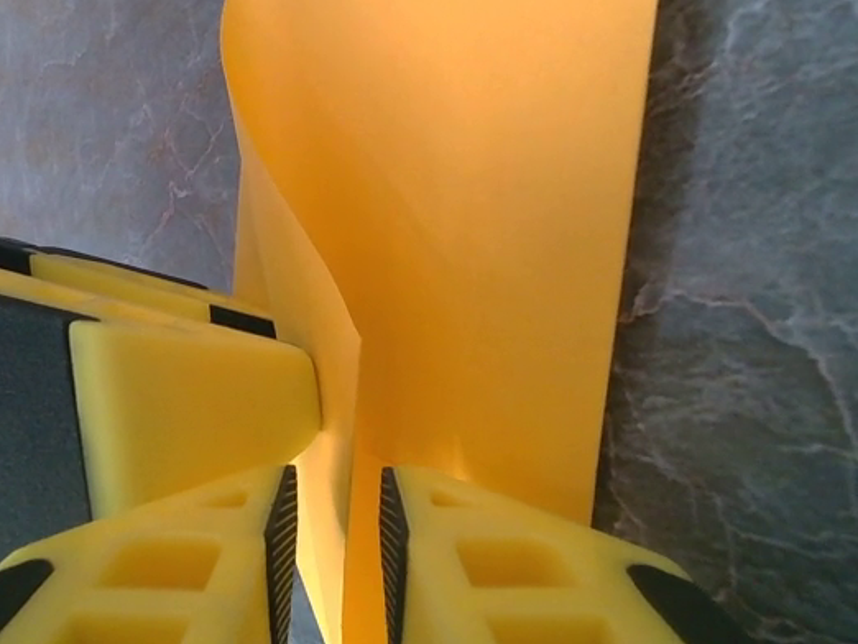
For the fingers to line up with the paper at <436, 55>, the hand should shift 1.4 centimeters to the right.
Looking down the gripper's axis, the fingertips are behind the paper at <436, 55> by 2.9 centimeters.
The up/down move of the end effector in its own frame that lines it up with the paper at <436, 55> is 5.7 centimeters up.
